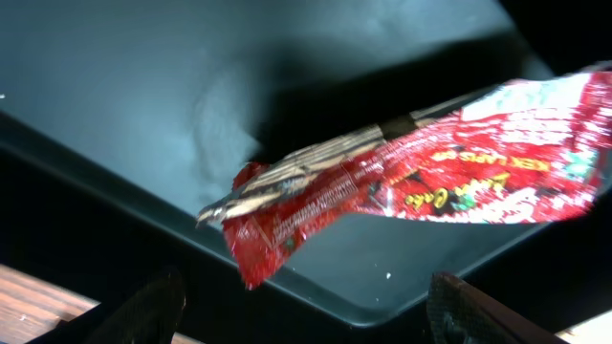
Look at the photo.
How much must you move, and which ways, to put your fingers on the red snack wrapper at (x=498, y=166)?
[1] 7 cm to the left; 3 cm down; 3 cm forward
[2] 7 cm to the left; 3 cm up; 3 cm forward
[3] 7 cm to the right; 3 cm down; 3 cm forward
[4] 7 cm to the right; 3 cm up; 3 cm forward
Answer: 4
